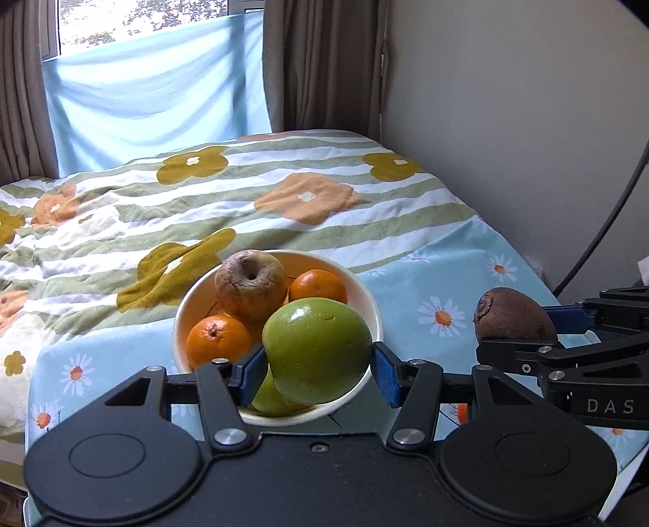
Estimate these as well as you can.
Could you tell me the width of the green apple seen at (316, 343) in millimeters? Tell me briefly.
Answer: Side to side, the width of the green apple seen at (316, 343) is about 47 mm.
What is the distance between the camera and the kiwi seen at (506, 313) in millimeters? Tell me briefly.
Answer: The range from the camera to the kiwi seen at (506, 313) is 145 mm.
